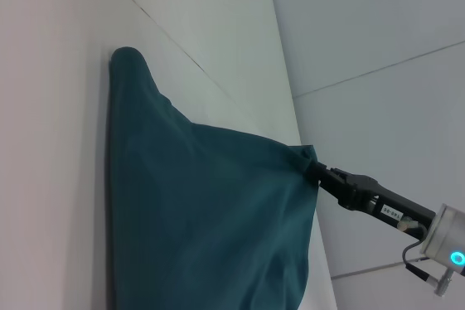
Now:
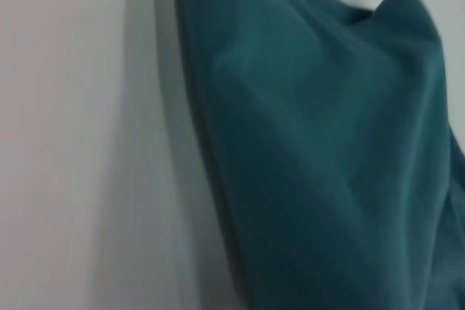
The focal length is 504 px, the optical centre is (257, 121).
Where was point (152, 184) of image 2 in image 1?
[78, 266]
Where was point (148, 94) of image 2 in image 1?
[78, 207]
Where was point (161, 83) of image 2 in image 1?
[85, 200]
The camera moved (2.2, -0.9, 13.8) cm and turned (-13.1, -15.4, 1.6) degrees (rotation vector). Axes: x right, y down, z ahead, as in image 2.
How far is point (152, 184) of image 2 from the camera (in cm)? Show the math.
Match in image 1: (78, 266)
Lens distortion: small
Corrected for the turn = (78, 266) rotated by (13.1, 15.4, -1.6) degrees = (227, 145)
Disparity in x = 227 - 152 = 75 px
Pixels from centre = 227 - 257 = -30 px
Depth = (focal length * move right - pixels from centre * move ahead) / disparity = (504 * 2.2 - (-30) * 13.8) / 75 = (1108.8 - (-414)) / 75 = 1522.8 / 75 = 20.3 cm
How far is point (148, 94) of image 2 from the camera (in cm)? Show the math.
Match in image 1: (78, 207)
Lens distortion: small
Corrected for the turn = (78, 207) rotated by (13.1, 15.4, -1.6) degrees = (223, 92)
Disparity in x = 223 - 148 = 75 px
Pixels from centre = 223 - 257 = -34 px
Depth = (focal length * move right - pixels from centre * move ahead) / disparity = (504 * 2.2 - (-34) * 13.8) / 75 = (1108.8 - (-469.2)) / 75 = 1578 / 75 = 21.0 cm
